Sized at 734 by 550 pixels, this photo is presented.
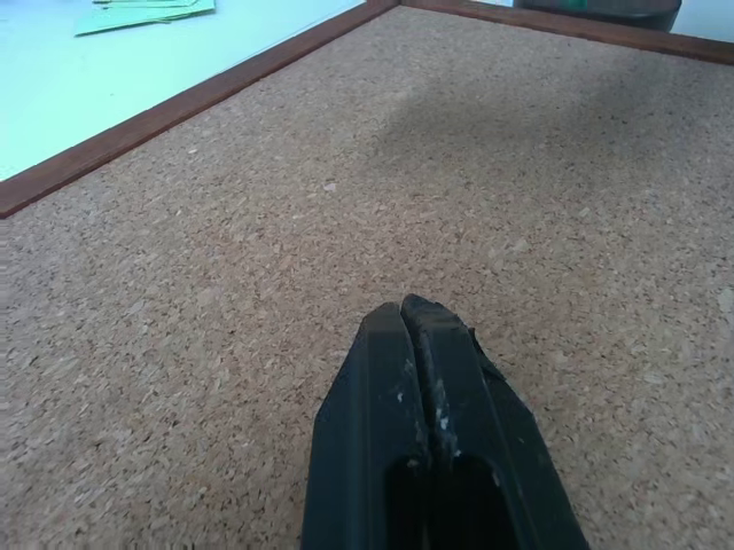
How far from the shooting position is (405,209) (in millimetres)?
135

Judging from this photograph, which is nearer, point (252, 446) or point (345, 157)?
point (252, 446)

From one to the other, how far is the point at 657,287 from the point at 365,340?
0.258 ft

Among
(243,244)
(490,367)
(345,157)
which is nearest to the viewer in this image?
(490,367)

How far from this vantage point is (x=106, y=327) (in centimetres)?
11.2

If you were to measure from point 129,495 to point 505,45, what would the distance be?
0.747ft

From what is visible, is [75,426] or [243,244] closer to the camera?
[75,426]

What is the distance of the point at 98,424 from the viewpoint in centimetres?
9.5

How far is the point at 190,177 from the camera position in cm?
15.3

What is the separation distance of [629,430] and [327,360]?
6.4 centimetres

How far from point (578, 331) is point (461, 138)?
0.085 meters

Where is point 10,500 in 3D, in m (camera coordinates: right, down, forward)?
(-0.070, 0.043, 0.086)

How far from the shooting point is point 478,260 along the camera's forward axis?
12.0cm

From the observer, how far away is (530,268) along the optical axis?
0.117 m

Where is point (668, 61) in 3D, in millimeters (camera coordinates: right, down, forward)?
(130, -95, 191)

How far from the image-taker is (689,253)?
0.385ft

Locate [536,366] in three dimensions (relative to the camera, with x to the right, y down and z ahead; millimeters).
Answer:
(37, 19, 98)

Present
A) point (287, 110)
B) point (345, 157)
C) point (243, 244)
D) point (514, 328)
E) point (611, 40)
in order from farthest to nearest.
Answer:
1. point (611, 40)
2. point (287, 110)
3. point (345, 157)
4. point (243, 244)
5. point (514, 328)

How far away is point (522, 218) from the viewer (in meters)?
0.129

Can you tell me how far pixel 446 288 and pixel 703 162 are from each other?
3.98 inches

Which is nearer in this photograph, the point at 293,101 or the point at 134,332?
the point at 134,332

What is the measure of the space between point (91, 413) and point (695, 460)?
0.123m

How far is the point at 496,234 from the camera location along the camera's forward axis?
0.126 meters
